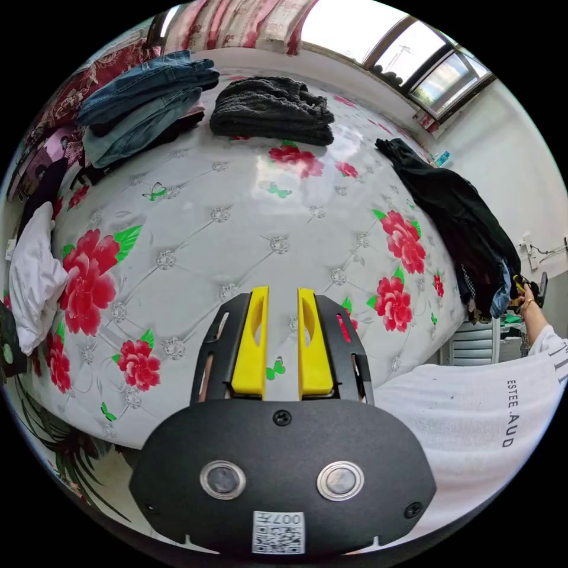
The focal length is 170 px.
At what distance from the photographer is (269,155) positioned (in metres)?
0.394

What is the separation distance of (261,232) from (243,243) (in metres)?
0.045

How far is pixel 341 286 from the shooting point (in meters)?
0.353

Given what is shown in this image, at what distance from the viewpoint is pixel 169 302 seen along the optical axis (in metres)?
0.249

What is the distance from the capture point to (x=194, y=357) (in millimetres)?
242

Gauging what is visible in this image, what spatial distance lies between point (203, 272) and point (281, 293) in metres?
0.149

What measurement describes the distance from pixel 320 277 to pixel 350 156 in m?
0.571

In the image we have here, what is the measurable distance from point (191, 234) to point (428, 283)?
71.8 cm

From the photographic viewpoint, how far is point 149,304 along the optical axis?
0.236 meters

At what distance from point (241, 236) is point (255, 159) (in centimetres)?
26.2

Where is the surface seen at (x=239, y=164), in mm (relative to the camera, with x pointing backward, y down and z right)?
(-358, -326, -126)

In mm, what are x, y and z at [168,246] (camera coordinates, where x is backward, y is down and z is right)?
(-267, -82, -230)

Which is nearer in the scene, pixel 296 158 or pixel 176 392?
pixel 176 392

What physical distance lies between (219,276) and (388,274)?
0.416 m

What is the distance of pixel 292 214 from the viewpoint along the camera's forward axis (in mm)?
361

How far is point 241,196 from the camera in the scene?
1.101 feet

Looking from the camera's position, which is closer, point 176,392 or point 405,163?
point 176,392

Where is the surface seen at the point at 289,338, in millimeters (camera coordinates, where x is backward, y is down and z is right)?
(-296, 89, 4)

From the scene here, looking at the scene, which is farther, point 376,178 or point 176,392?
point 376,178

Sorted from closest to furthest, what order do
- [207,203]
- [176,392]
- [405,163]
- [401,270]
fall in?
1. [176,392]
2. [207,203]
3. [401,270]
4. [405,163]

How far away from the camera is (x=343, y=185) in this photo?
44.4 centimetres

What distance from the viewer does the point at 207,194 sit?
1.029 feet

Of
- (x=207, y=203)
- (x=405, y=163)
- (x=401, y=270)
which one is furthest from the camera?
(x=405, y=163)
